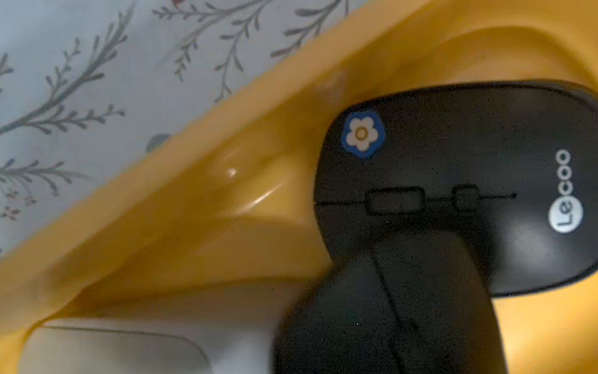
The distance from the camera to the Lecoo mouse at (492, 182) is 10.2 centimetres.
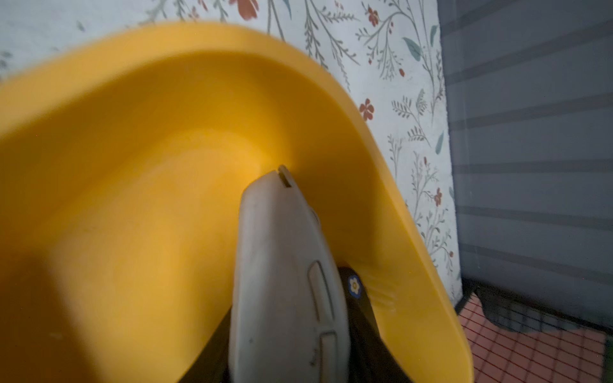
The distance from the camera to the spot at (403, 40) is 20.1 centimetres.
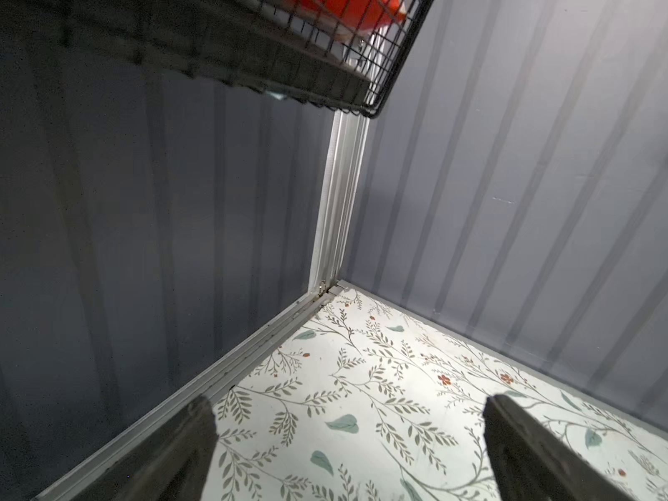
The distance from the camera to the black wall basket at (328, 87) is 12.3 centimetres.
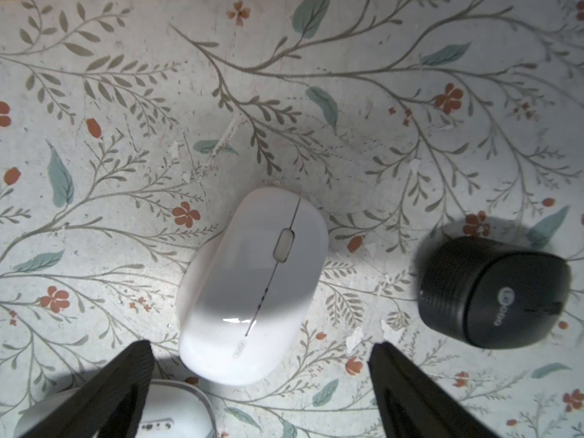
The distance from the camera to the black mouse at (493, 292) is 14.7 centimetres.
